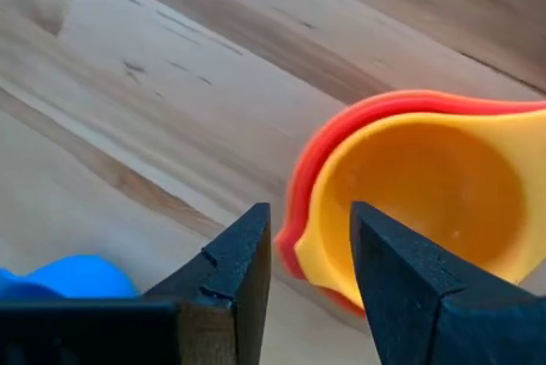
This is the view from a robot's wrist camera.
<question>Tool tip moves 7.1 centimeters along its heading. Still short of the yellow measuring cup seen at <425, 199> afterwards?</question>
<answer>No</answer>
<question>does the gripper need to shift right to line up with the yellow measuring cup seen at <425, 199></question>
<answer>Yes</answer>
